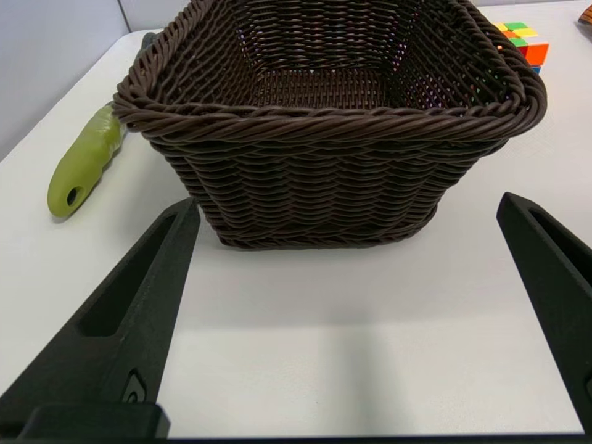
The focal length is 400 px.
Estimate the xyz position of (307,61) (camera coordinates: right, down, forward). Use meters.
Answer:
(0.013, -0.166, 0.413)

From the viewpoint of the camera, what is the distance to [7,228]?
30.0 centimetres

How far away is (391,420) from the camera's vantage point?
0.17 metres

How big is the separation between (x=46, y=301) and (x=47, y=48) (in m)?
0.33

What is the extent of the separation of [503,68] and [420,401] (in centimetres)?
16.2

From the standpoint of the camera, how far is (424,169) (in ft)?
0.60

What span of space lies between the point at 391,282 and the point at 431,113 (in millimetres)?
101

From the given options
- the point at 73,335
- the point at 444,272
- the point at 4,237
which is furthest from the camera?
the point at 4,237

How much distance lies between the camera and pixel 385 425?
0.547 ft

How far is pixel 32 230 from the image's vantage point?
295 millimetres

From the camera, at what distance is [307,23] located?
0.39m

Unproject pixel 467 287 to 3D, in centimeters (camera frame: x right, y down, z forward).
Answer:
(9.6, 3.7, 21.5)

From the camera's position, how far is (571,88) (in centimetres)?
37.3

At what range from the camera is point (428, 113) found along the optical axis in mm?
160

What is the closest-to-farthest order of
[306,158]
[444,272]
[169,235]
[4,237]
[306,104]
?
[169,235] < [306,158] < [444,272] < [4,237] < [306,104]

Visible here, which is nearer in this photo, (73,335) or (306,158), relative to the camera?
(73,335)

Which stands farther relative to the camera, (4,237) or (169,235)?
(4,237)

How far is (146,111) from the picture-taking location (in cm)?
16.9

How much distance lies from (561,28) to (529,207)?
0.54 m

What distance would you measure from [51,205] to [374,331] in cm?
23.5

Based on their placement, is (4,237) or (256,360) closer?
(256,360)

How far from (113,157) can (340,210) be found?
0.23 metres

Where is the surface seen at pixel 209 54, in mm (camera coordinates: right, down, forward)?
(-60, -118, 286)
